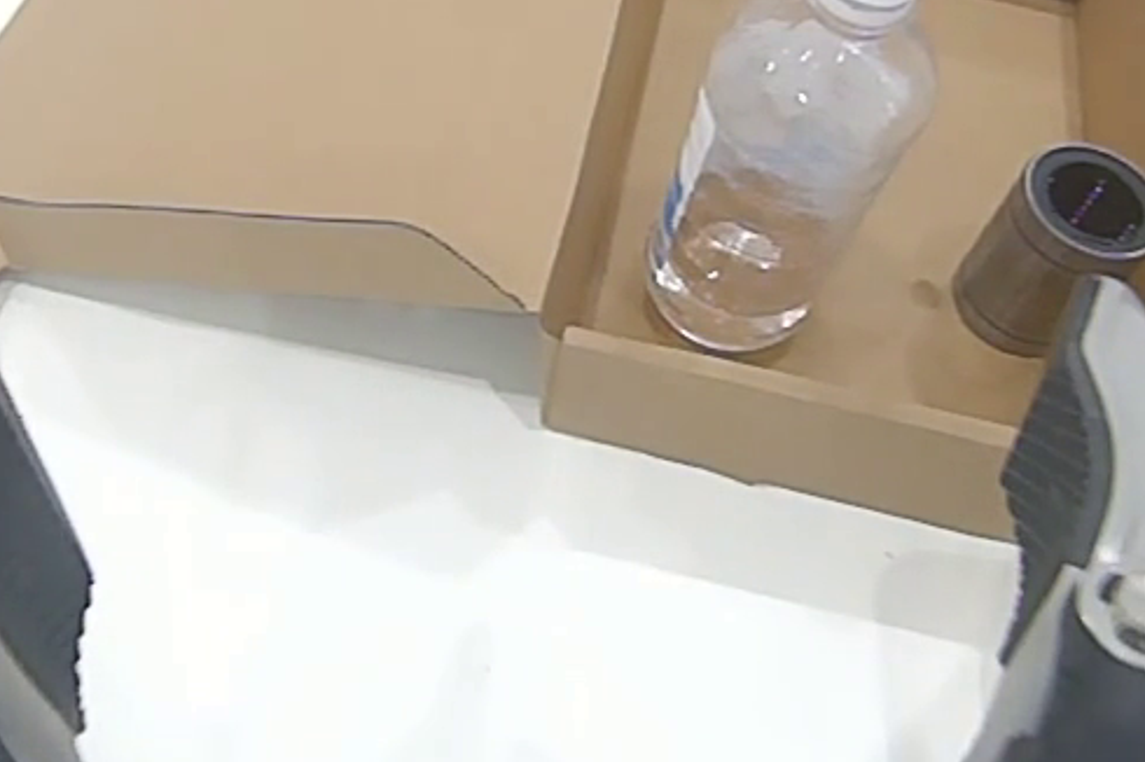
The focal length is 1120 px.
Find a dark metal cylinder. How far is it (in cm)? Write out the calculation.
Position in the image: (1064, 241)
Endpoints: (964, 322), (1136, 168)
Span in pixels = sqrt((1136 - 964)^2 + (322 - 168)^2) = 231 px
Real span: about 8.3 cm
Distance from the camera = focal length * real span / span in pixels = 1120 * 8.3 / 231 = 40.2 cm
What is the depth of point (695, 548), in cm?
38.1
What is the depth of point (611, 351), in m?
0.349
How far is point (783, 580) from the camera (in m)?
0.376
